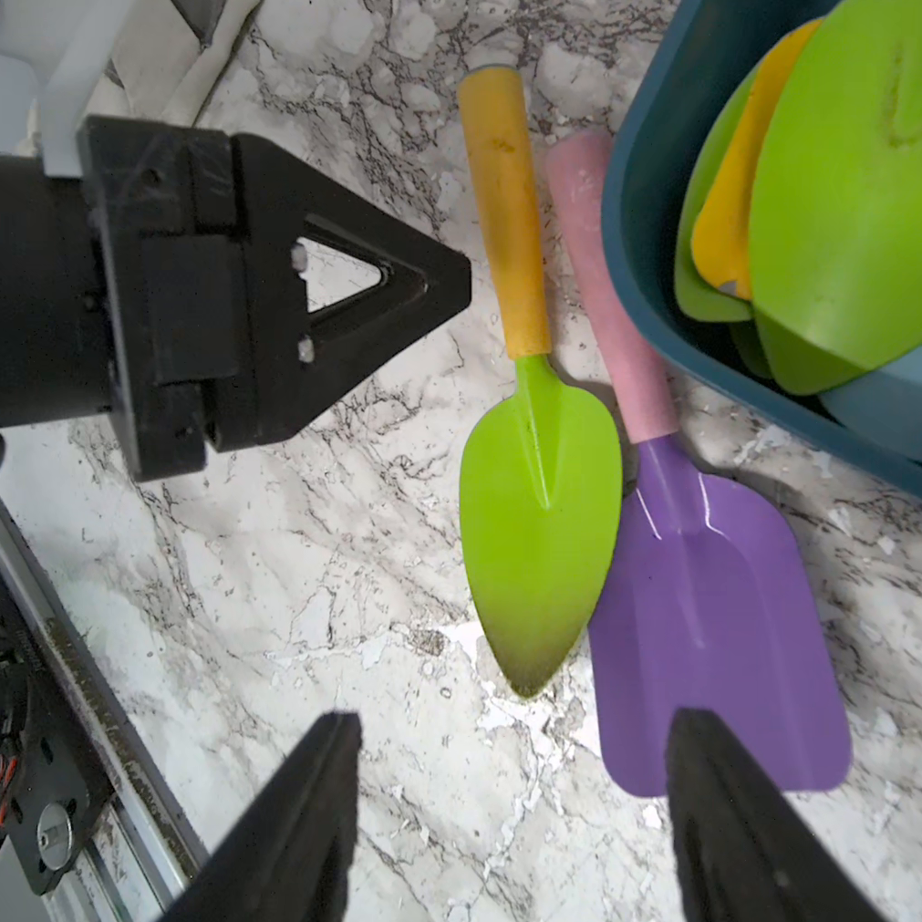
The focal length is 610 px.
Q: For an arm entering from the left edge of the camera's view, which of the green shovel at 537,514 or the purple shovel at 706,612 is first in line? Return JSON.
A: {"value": "the green shovel"}
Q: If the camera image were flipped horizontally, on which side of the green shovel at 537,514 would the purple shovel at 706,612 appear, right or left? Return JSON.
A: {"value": "left"}
